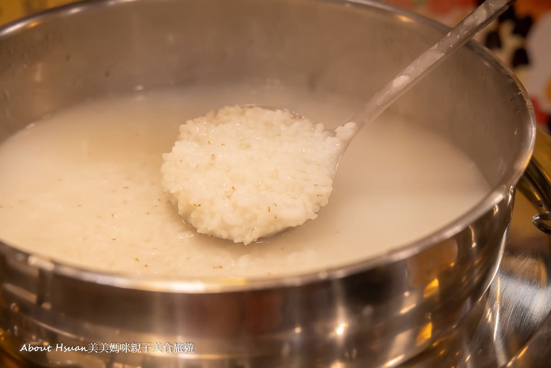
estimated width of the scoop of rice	9.0 centimeters
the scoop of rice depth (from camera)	41.3 centimeters
